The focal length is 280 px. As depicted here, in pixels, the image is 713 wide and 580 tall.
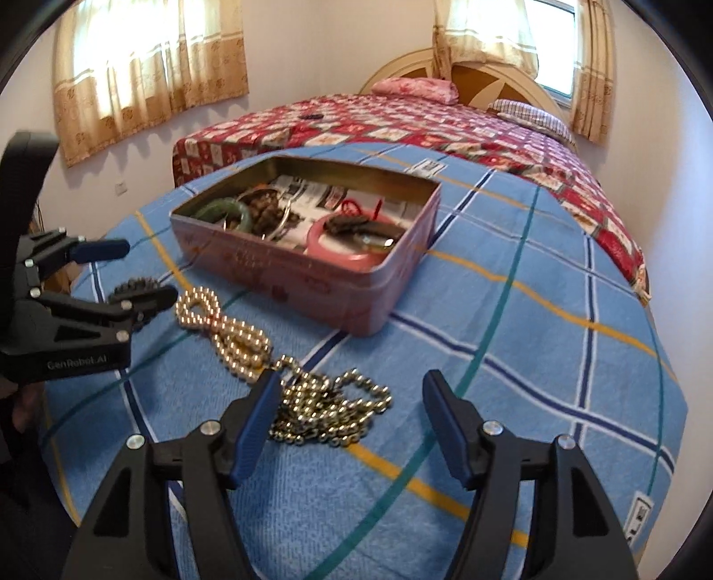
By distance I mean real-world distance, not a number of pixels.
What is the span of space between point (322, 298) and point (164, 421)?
0.115 meters

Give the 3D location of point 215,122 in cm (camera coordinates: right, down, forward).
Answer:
(-103.8, -141.7, 160.0)

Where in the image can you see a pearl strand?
(222, 326)

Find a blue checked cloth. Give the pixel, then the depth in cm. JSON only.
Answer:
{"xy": [535, 312], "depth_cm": 16.0}

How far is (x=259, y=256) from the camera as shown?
156 mm

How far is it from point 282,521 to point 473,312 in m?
0.159

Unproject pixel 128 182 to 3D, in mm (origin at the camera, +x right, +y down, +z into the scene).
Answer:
(-1520, -839, 1281)

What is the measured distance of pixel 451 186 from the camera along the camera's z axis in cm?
29.9

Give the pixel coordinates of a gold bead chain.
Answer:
[329, 410]

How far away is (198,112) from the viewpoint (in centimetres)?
142.9

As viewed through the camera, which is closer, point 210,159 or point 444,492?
point 444,492

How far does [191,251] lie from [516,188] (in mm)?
394

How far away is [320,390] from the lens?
0.416 ft

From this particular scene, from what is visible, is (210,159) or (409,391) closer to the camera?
(409,391)

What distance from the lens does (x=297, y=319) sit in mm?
170

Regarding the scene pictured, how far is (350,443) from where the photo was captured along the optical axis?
0.372 ft

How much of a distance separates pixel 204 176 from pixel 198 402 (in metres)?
0.365

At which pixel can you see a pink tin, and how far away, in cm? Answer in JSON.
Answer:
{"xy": [284, 285], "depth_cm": 16.2}

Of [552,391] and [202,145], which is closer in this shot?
[552,391]

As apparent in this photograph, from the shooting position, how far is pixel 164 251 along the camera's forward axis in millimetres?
221

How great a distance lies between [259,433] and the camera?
3.27 inches
